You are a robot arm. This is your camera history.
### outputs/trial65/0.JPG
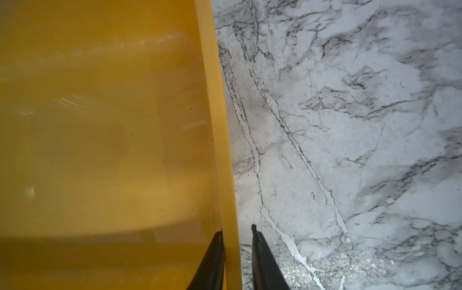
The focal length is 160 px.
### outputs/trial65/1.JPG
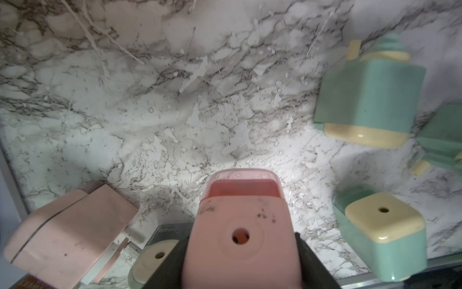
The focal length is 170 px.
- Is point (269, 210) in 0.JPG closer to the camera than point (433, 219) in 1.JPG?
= yes
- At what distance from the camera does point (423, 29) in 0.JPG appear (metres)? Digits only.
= 0.130
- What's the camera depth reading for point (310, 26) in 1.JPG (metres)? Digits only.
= 0.187
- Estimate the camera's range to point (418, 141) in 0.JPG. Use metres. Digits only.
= 0.133
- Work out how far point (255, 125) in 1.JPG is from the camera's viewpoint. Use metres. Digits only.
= 0.207
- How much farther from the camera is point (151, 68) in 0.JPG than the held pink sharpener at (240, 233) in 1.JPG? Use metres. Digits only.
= 0.066
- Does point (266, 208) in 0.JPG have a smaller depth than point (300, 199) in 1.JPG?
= yes
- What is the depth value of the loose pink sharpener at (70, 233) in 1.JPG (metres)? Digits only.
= 0.150
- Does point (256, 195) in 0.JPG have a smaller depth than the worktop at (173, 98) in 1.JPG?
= yes
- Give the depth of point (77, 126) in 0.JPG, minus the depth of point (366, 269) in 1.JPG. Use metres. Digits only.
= -0.100
